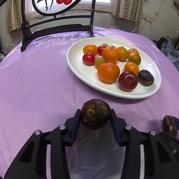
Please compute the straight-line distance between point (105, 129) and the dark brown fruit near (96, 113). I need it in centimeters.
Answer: 4 centimeters.
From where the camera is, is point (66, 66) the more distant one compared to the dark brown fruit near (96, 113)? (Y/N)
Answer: Y.
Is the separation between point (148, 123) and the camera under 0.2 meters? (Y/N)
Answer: Y.
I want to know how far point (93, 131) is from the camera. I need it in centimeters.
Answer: 12 centimeters.
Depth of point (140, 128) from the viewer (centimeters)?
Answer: 12 centimeters.
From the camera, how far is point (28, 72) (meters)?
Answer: 0.19 meters.
